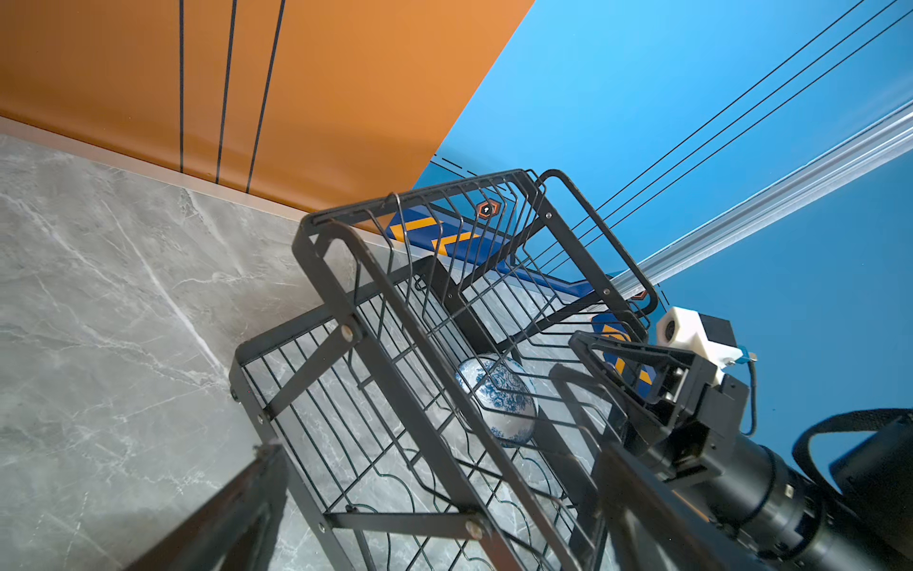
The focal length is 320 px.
forward gripper travel left to the white-blue floral bowl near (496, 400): 26.7 cm.
the white-blue floral bowl offset left or right of the jaws: 7.6 cm right.
